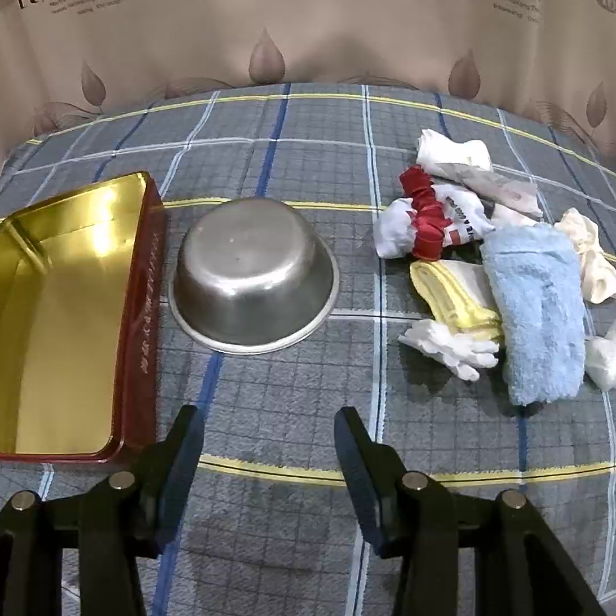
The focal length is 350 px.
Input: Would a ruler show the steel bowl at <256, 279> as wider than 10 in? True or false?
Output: false
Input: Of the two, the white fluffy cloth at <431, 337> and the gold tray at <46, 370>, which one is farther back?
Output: gold tray
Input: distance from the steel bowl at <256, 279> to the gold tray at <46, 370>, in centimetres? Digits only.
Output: 18.2
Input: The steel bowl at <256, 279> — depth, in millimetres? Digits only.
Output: 206
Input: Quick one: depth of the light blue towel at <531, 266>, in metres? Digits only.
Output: 0.156
